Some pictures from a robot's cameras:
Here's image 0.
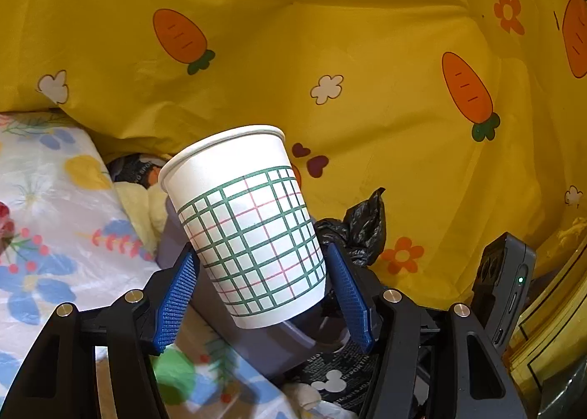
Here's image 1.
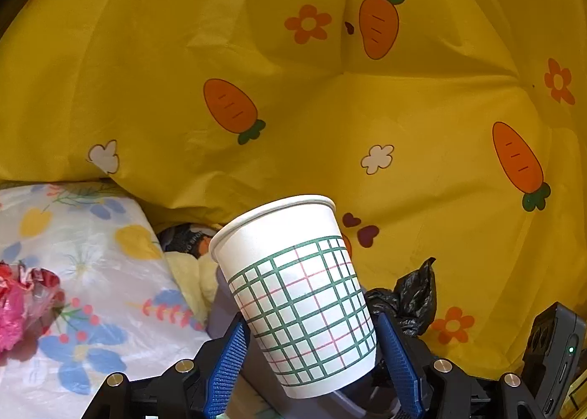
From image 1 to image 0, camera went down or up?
down
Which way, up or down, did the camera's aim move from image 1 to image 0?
down
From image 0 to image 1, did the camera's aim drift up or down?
up
